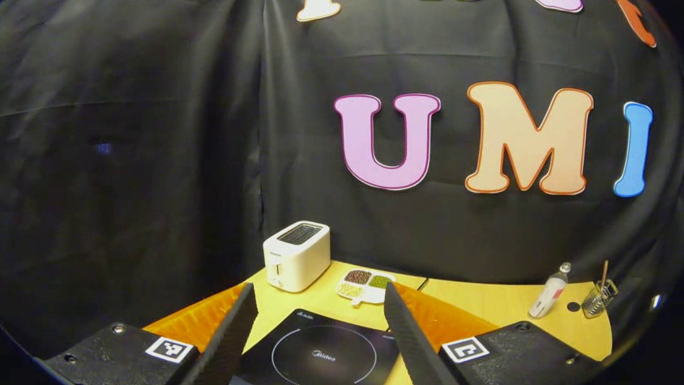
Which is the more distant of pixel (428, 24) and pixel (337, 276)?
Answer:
pixel (337, 276)
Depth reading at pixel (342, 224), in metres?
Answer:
0.735 m
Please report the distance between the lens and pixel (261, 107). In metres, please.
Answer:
0.749 m
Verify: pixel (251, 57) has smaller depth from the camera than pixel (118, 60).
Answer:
no
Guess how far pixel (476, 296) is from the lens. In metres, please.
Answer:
0.583 m
